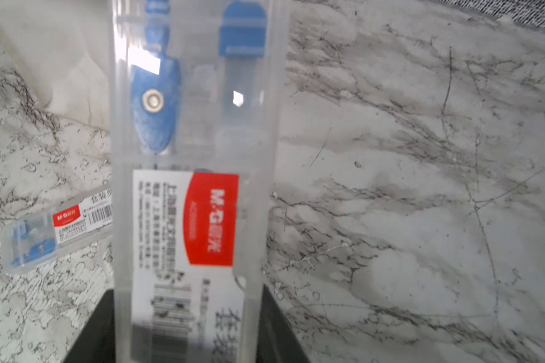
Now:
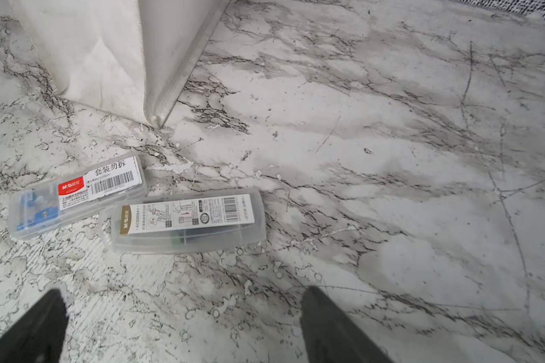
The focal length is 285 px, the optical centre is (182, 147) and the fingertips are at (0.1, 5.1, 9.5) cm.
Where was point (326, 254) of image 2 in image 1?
[322, 273]
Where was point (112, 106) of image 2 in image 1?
[101, 122]
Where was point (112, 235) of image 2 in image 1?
[113, 265]
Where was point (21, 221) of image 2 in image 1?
[16, 256]
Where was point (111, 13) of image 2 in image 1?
[99, 29]
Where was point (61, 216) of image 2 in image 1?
[59, 250]
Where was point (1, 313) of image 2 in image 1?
[4, 355]
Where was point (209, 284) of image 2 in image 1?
[214, 311]
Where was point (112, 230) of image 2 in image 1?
[113, 260]
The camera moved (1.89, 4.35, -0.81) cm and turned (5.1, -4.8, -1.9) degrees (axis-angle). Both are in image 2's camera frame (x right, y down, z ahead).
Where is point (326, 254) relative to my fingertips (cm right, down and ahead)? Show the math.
In image 1: (322, 273)
Lens distortion: small
With the camera's turn undone = (322, 273) rotated by (-5.1, 4.8, 1.9) degrees = (355, 317)
Parallax in y = 317 − 254 = 63 px
Pixels from centre = 317 − 147 = 170 px
Depth = (focal length × move down − pixels from centre × move ahead) ÷ parallax = (285 × 4.35 − 170 × (-0.81)) ÷ 63 = (1239.75 − (-137.7)) ÷ 63 = 1377.45 ÷ 63 = 21.9 cm
Right of the camera ≈ 11.1 cm
Down from the camera ≈ 7.8 cm
Offset = (right, down, depth) − fingertips = (11.1, 7.8, 21.9) − (0.1, 5.1, 9.5) = (11.0, 2.7, 12.4) cm
Between the fingers? no
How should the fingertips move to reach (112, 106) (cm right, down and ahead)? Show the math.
In image 1: (101, 122)
Lens distortion: small
With the camera's turn undone = (101, 122) rotated by (-5.1, 4.8, 1.9) degrees = (127, 145)
Parallax in y = 145 − 106 = 39 px
Pixels from centre = 145 − 147 = -2 px
Depth = (focal length × move down − pixels from centre × move ahead) ÷ parallax = (285 × 4.35 − (-2) × (-0.81)) ÷ 39 = (1239.75 − 1.62) ÷ 39 = 1238.13 ÷ 39 = 31.7 cm
Right of the camera ≈ -7.8 cm
Down from the camera ≈ -4.2 cm
Offset = (right, down, depth) − fingertips = (-7.8, -4.2, 31.7) − (0.1, 5.1, 9.5) = (-7.9, -9.3, 22.2) cm
Between the fingers? no
